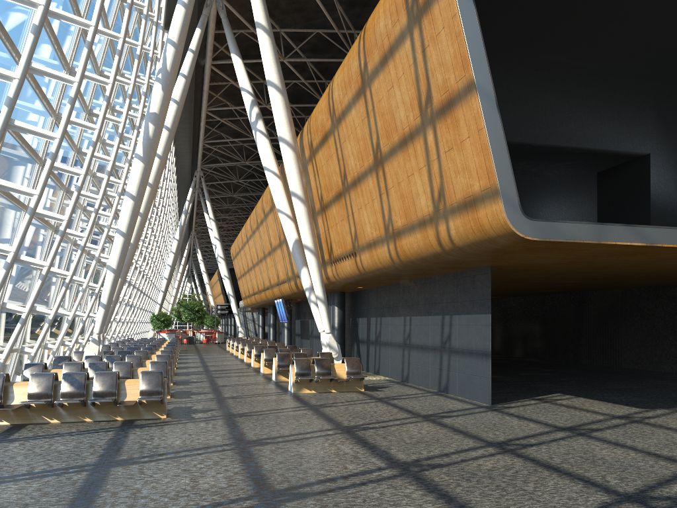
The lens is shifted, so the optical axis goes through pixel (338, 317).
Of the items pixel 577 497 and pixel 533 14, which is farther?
pixel 533 14

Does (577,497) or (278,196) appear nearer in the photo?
(577,497)

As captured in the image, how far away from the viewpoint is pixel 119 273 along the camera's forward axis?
58.3 ft

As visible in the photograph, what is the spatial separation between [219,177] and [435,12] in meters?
53.0

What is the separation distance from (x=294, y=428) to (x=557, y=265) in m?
6.80

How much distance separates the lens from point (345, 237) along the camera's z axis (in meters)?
16.5

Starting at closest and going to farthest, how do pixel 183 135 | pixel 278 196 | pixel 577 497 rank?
1. pixel 577 497
2. pixel 278 196
3. pixel 183 135

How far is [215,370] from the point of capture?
72.8ft

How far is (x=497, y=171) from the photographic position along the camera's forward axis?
870cm

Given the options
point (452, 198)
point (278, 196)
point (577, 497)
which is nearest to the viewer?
point (577, 497)

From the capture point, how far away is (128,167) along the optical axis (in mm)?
18692

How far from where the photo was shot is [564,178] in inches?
721

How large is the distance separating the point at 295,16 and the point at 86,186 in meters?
16.8

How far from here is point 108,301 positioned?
17.8m

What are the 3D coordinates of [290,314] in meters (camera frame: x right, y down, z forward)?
(-2.87, -0.17, 34.85)

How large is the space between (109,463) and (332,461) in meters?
2.83

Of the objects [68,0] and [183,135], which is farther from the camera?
[183,135]

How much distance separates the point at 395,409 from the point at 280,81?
1104cm

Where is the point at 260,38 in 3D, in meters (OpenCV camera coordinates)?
(-2.31, -8.31, 17.35)

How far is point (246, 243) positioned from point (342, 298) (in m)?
15.5

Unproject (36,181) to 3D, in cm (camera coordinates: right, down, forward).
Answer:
(-677, -304, 1308)

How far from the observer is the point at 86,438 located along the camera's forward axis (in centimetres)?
897

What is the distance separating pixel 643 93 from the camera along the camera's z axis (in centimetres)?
1645
